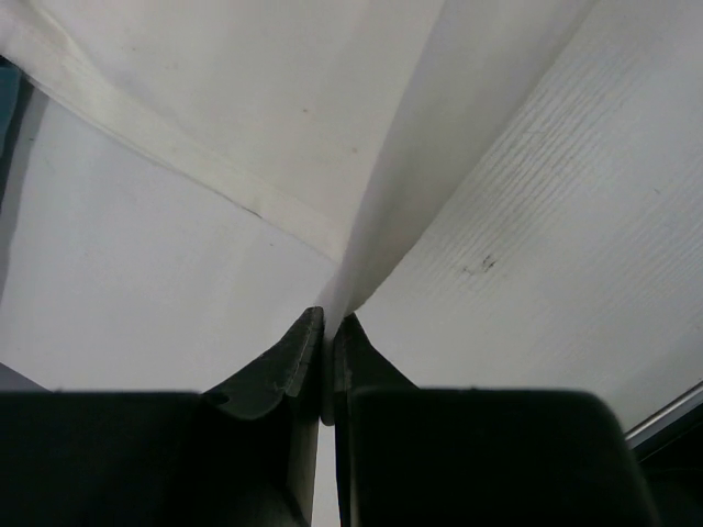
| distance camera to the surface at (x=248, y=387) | 8 centimetres |
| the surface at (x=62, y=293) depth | 29 centimetres |
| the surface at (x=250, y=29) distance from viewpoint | 20 centimetres |
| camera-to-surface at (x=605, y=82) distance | 18 centimetres |
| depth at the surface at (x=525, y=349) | 24 centimetres |
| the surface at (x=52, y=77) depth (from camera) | 23 centimetres |
